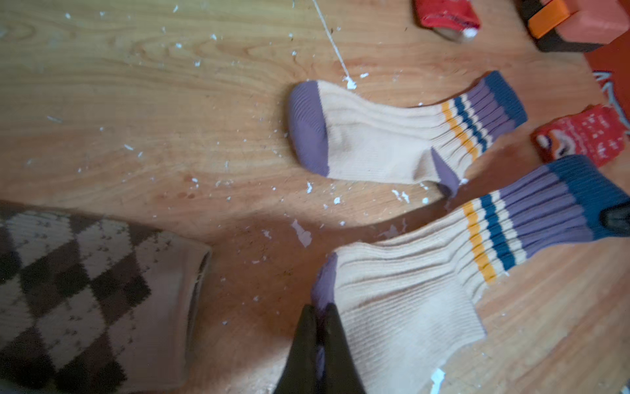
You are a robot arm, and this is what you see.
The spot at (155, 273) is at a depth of 0.119 meters.
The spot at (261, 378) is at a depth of 0.125 meters.
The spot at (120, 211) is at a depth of 0.125 meters.
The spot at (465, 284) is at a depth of 0.180 meters.
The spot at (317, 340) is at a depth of 0.079 meters.
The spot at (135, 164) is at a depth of 0.133 meters.
